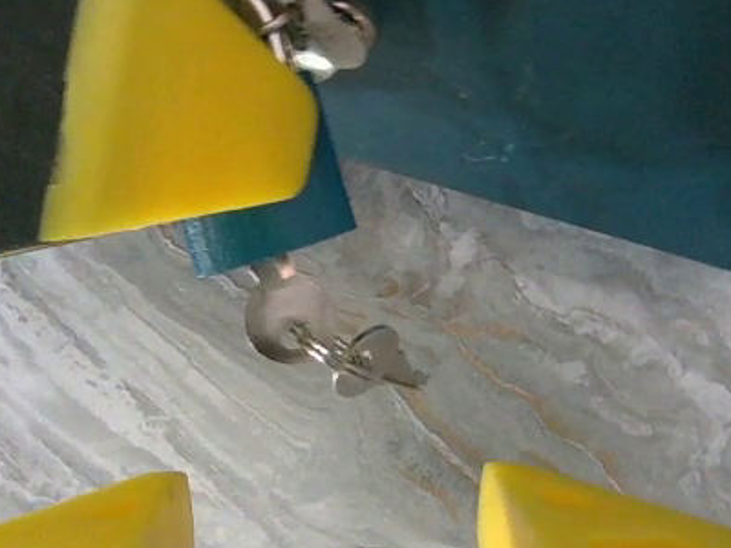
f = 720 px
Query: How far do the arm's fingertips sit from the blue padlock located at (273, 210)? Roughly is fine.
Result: 4 cm.
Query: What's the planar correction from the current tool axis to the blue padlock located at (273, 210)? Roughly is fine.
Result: Left 1 cm, up 3 cm.
